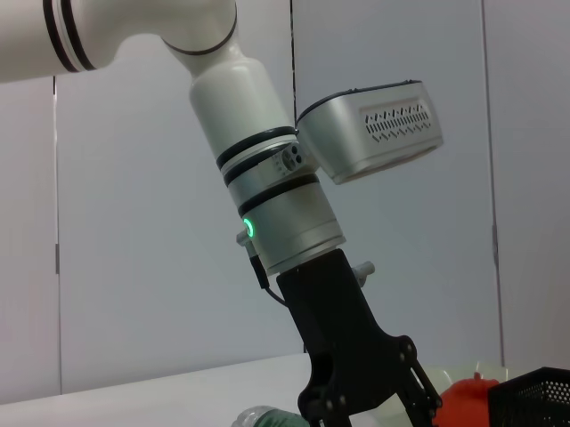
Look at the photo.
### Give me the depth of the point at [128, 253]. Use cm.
83.6 cm

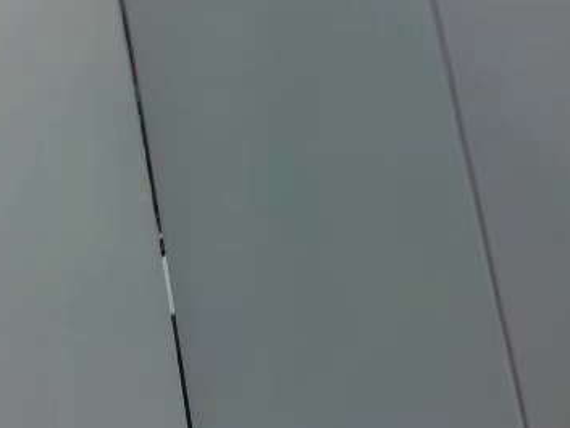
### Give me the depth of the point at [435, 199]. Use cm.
60.9 cm

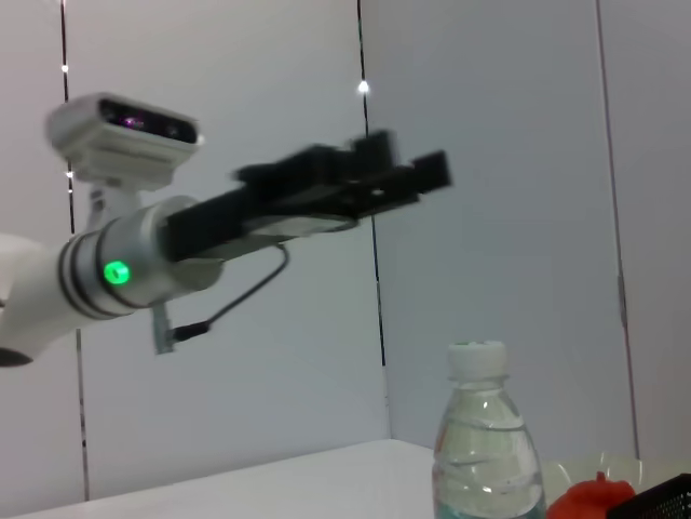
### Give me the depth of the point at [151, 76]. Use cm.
83.3 cm

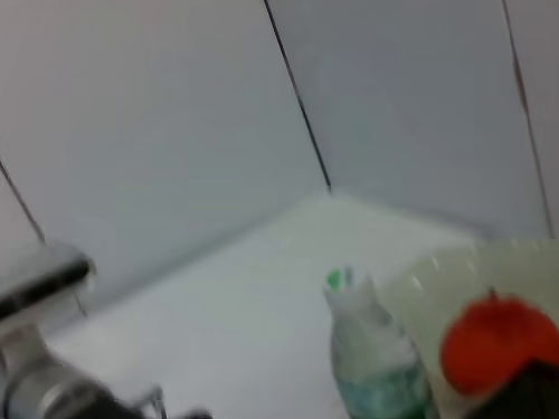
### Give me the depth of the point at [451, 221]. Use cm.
81.2 cm

